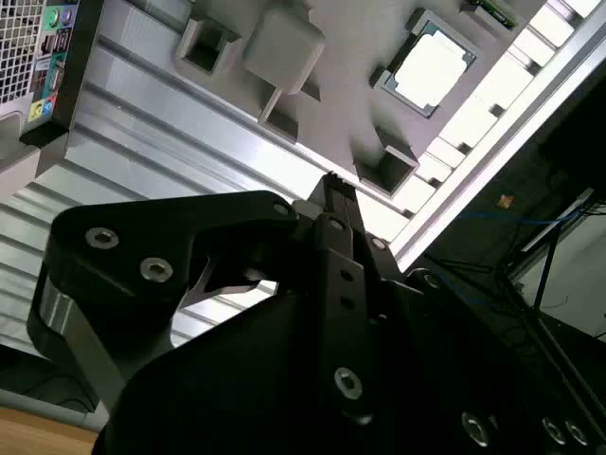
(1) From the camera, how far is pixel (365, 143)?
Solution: Roughly 12.8 inches.
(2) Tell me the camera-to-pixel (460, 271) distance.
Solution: Roughly 55.7 inches from the viewpoint.
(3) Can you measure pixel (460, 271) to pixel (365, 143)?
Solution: 49.0 inches or so.
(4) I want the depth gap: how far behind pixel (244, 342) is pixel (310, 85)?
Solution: Around 8.8 inches deeper.
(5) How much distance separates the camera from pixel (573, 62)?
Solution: I'd say 11.5 inches.
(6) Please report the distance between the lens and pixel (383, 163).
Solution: 13.0 inches, roughly.
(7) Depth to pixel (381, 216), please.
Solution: Roughly 14.6 inches.
